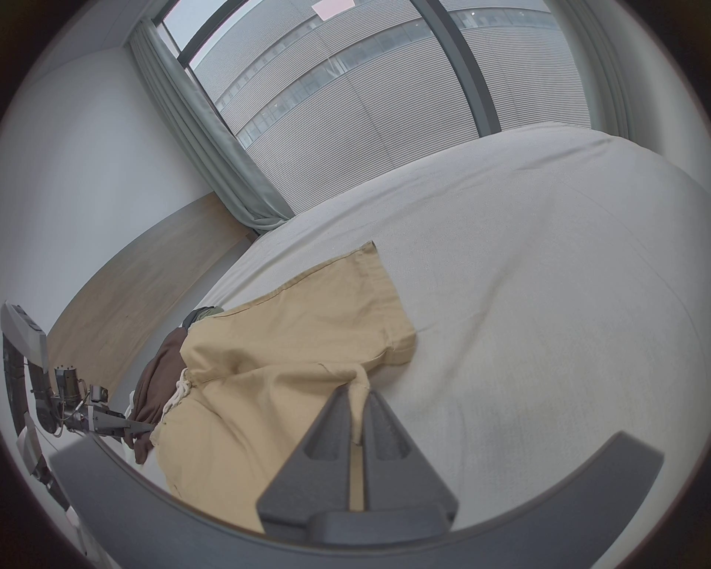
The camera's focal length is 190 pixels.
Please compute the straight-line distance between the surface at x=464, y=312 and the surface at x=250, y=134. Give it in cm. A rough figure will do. About 145 cm.
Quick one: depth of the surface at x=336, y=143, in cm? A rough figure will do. Approximately 95 cm.
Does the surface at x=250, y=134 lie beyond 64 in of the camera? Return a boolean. false
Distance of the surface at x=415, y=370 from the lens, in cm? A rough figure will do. Somewhere near 14 cm.
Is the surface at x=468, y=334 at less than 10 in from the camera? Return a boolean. true
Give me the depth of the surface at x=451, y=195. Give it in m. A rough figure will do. Looks like 0.33 m.
